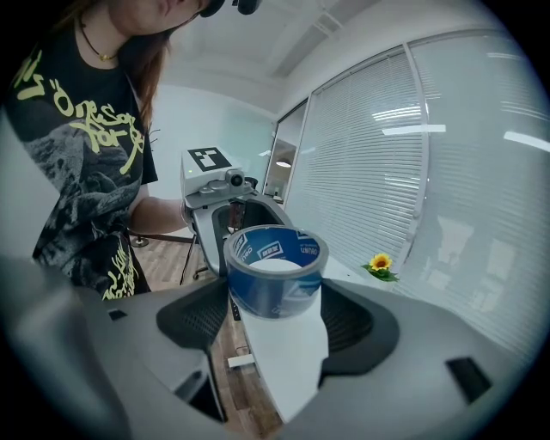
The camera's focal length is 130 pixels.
Looking at this photo, what's the depth of pixel [375, 264]?

416 mm

Looking at this photo, what's the depth of pixel [345, 230]?

712 mm

Looking at this photo, what's the depth of pixel [173, 132]?

1339 mm

Looking at this photo, what's the depth of pixel [171, 271]?

1172 mm

Looking at this photo, what's the depth of pixel [236, 279]?

79 mm

Looking at this photo, what's the depth of pixel [237, 284]?

79 mm

Has pixel [389, 181] got more than 360 mm of space between it and the camera? Reply YES or NO.

YES

